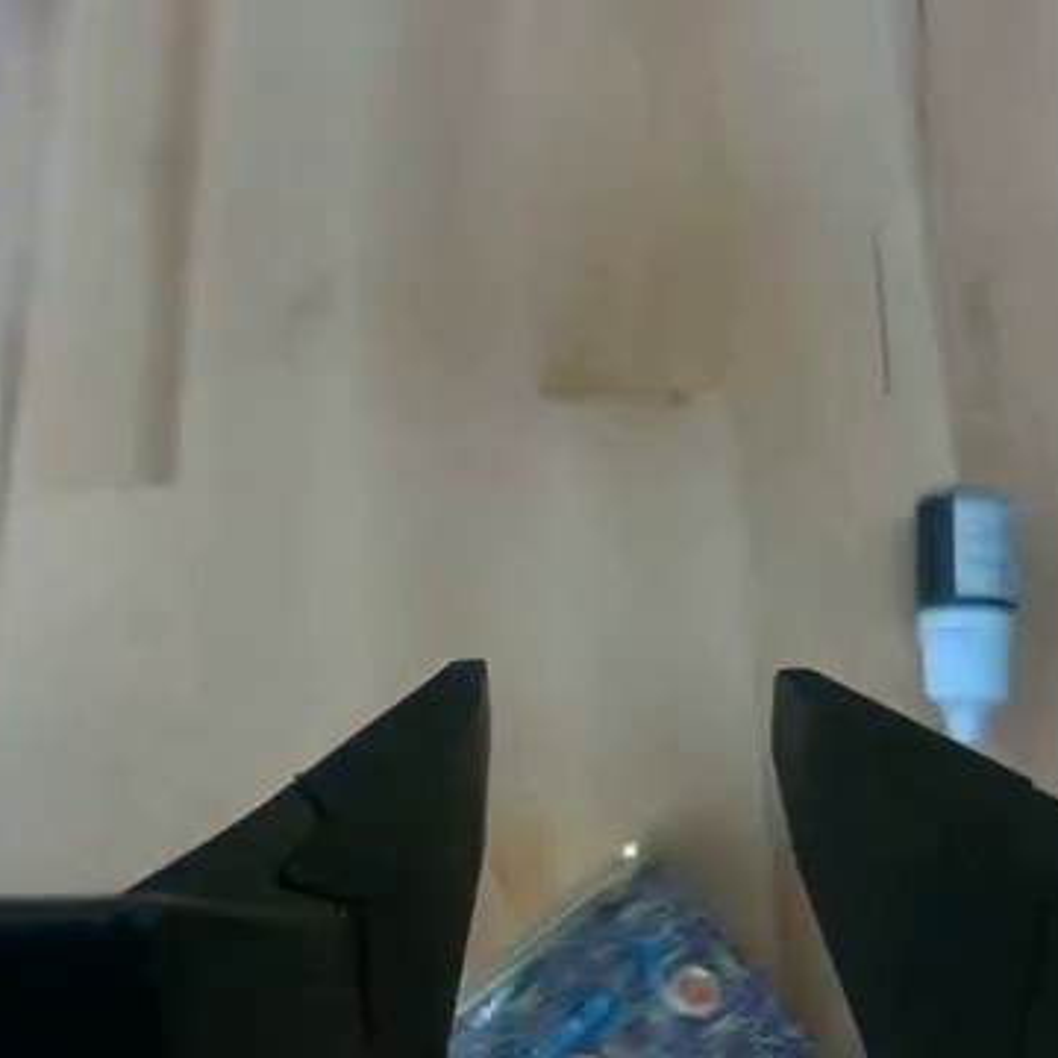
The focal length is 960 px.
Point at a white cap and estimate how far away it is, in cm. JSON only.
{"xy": [965, 633], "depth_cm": 18.2}
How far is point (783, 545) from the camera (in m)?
0.207
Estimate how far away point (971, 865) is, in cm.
6.6
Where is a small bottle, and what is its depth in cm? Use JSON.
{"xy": [965, 562], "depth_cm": 18.4}
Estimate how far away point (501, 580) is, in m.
0.213
